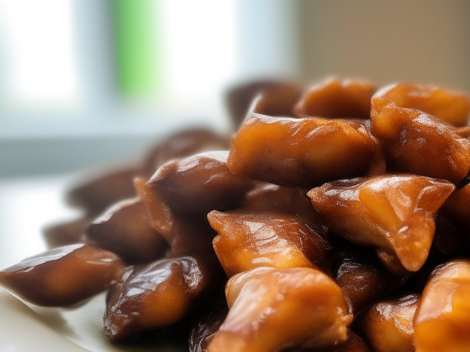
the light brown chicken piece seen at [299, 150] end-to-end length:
40 mm
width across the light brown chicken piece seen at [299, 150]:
18 mm
